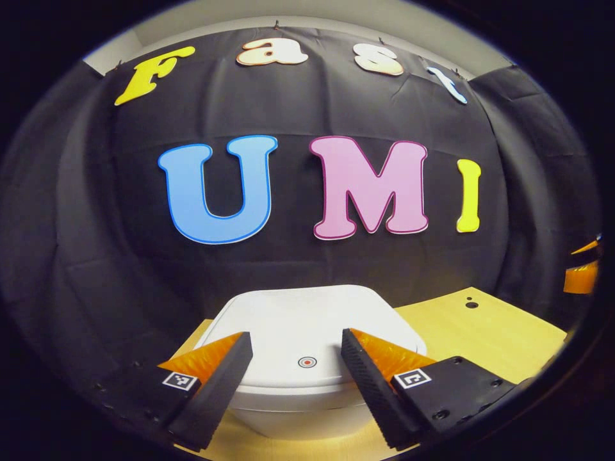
Looking at this photo, what's the depth of the surface at (184, 286) (centimeters)? 54.8
does the surface at (258, 234) exceed 70 cm in distance from the camera
Yes or no? No.
How far is the surface at (421, 173) from me, looking through this camera (centimeters)? 53.8
Depth estimate for the surface at (425, 191), please. Report lengths in centimeters. 55.2
If I'm looking through this camera, how far away is the surface at (344, 193) (centimeters)? 53.1
Estimate the distance between the camera and the surface at (204, 210). Report lengths in centimeters. 49.7
